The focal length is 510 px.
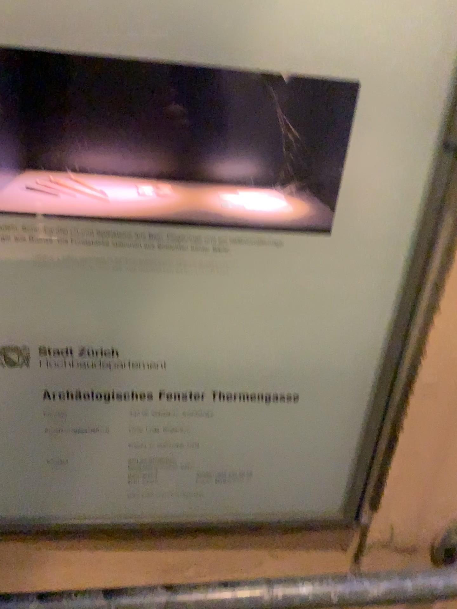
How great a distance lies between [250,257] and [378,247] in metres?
0.15

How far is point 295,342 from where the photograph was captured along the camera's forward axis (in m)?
0.61

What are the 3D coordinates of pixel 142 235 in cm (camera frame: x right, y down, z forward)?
(-9, -7, 54)

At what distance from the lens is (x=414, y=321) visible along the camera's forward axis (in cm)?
62

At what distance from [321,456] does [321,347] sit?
0.17 metres

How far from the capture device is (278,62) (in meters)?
0.48

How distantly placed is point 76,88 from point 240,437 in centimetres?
51

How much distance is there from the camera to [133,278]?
0.56m

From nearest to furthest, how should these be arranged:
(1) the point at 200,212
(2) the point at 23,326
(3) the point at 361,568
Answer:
(2) the point at 23,326
(1) the point at 200,212
(3) the point at 361,568

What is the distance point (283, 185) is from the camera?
0.75m

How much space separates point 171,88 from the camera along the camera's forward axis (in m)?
0.69

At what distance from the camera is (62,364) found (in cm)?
59

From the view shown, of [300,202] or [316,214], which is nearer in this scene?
[316,214]

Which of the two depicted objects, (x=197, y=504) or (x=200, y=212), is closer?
(x=200, y=212)

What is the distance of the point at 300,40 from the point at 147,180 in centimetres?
32

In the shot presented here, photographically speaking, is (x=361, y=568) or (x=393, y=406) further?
(x=361, y=568)

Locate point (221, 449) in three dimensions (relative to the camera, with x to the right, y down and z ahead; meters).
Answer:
(-0.01, 0.20, 0.67)

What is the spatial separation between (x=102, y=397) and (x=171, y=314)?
0.46 ft

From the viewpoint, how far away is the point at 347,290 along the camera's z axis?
58cm

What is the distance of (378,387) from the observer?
637 mm

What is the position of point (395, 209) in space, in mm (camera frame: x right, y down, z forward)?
(184, -97, 557)

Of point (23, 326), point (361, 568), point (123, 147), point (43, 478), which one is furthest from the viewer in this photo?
point (361, 568)

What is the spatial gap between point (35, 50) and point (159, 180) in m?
0.29
